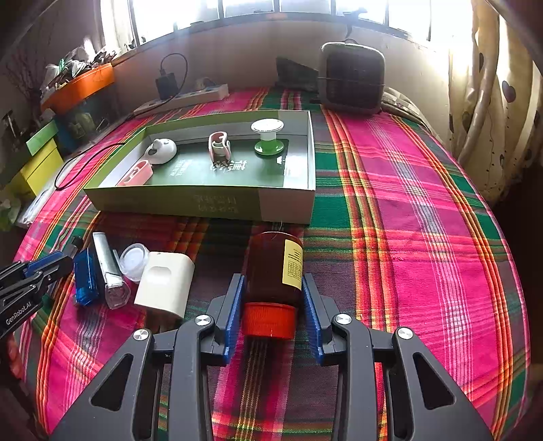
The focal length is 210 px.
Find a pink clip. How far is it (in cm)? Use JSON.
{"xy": [219, 145], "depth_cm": 21.7}
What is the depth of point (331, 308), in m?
0.09
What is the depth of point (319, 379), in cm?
9.0
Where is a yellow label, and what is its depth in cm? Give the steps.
Position in the image: (293, 267)
Endpoints: (291, 286), (294, 241)
Size in the image = sqrt((294 - 291)**2 + (286 - 241)**2) = 45 px
True size ~ 2.4 cm
Depth = focal length * true size / size in the image = 210 * 2.4 / 45 = 11.2 cm
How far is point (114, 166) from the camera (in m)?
0.20
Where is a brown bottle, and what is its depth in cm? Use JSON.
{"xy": [274, 267], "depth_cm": 10.3}
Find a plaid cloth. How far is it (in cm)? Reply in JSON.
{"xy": [424, 237], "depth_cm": 14.2}
